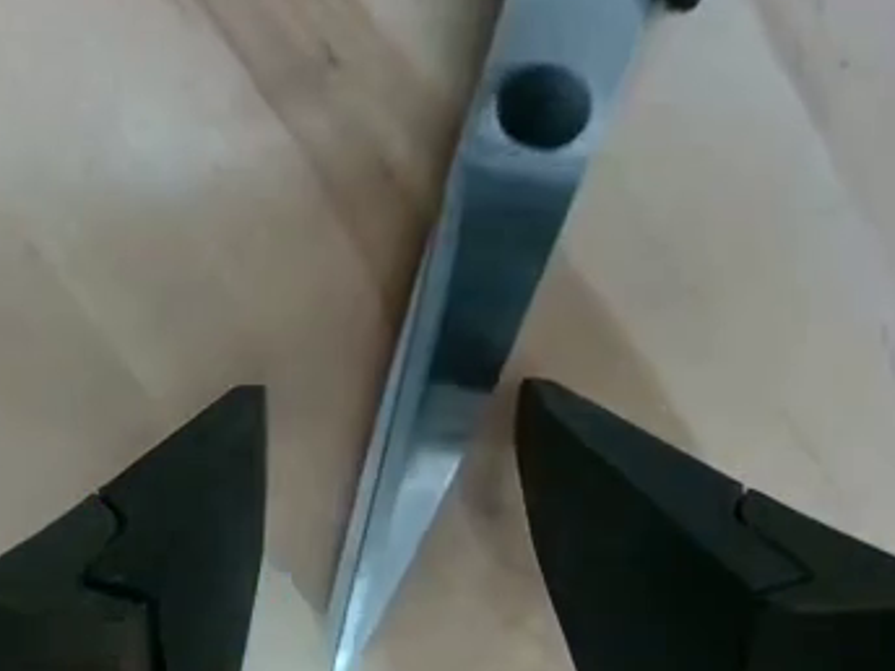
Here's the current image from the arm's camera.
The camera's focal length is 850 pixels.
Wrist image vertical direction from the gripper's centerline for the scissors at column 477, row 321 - Up.
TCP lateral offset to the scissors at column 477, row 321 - 0.7 cm right.
